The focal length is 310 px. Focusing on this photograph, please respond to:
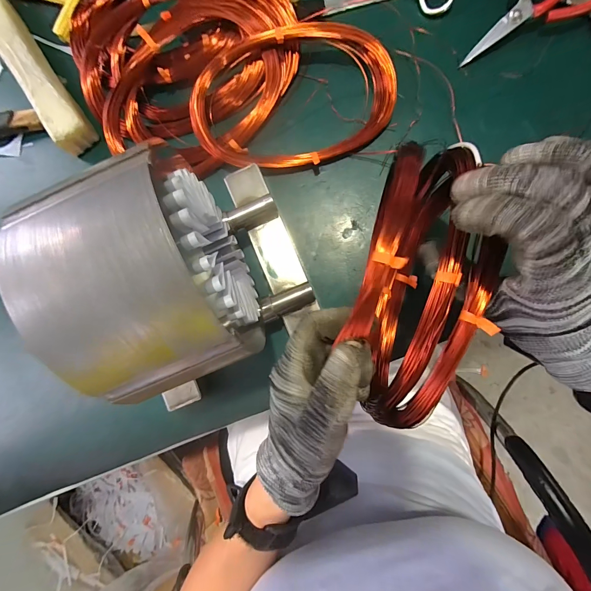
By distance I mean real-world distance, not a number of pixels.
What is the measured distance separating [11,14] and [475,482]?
30.15 inches

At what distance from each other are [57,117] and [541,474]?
0.71 meters

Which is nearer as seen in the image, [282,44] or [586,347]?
[586,347]

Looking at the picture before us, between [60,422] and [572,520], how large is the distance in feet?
1.96

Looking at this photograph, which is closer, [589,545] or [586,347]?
[586,347]

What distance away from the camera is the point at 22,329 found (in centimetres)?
15.1

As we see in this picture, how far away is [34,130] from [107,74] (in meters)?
0.11

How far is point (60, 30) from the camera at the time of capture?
0.36 metres

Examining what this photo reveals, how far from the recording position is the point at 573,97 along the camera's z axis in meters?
0.30

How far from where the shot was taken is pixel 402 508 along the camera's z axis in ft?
0.91

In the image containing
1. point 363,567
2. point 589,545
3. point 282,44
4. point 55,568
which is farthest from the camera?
point 55,568

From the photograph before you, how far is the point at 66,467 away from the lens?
33.6 centimetres

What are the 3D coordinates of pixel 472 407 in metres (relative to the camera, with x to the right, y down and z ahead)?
(0.293, 0.184, 0.511)

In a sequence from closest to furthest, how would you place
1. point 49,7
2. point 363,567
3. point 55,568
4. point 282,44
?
point 363,567 → point 282,44 → point 49,7 → point 55,568

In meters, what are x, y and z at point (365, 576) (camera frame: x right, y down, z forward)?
(0.046, 0.185, 0.204)

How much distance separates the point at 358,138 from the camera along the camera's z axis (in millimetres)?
326

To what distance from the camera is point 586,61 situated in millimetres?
299

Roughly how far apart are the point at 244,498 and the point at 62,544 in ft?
2.84

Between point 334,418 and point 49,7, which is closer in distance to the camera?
point 334,418

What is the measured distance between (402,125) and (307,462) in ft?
1.06

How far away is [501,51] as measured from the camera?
30.8 cm

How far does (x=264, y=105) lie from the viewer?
1.092ft

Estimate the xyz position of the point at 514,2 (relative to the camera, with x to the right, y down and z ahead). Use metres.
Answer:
(0.212, -0.284, 0.300)
